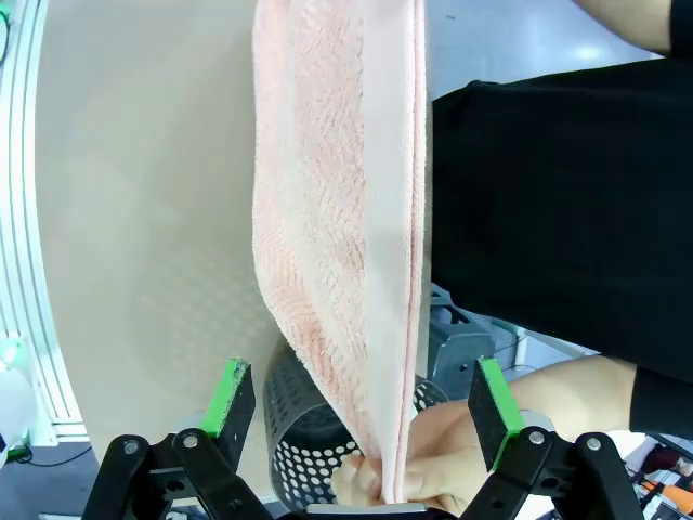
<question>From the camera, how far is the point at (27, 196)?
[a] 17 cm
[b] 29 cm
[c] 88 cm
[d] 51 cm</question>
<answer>d</answer>
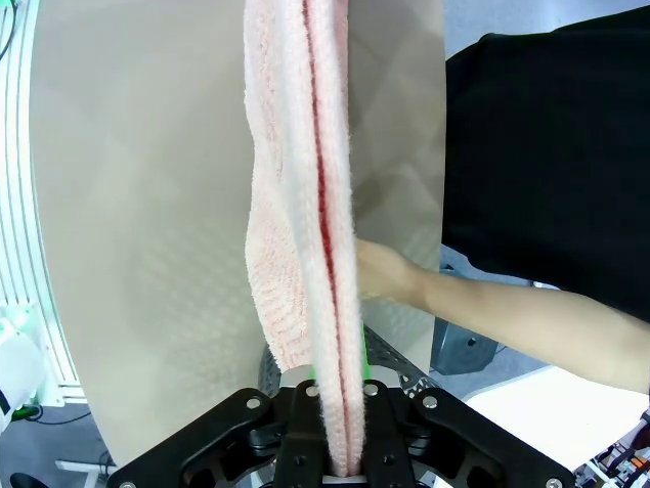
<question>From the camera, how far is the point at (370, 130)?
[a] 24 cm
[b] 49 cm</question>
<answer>b</answer>
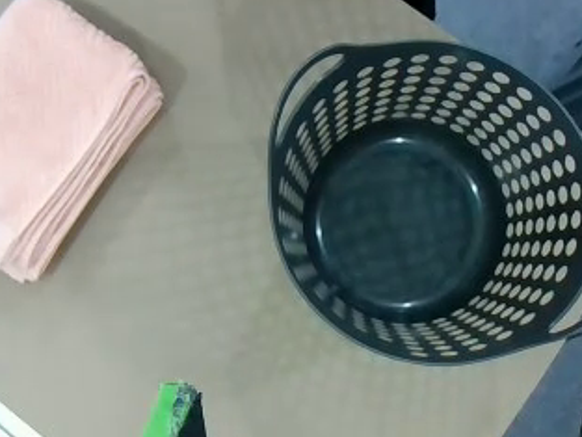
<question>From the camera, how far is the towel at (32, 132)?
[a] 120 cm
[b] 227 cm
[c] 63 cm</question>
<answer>c</answer>
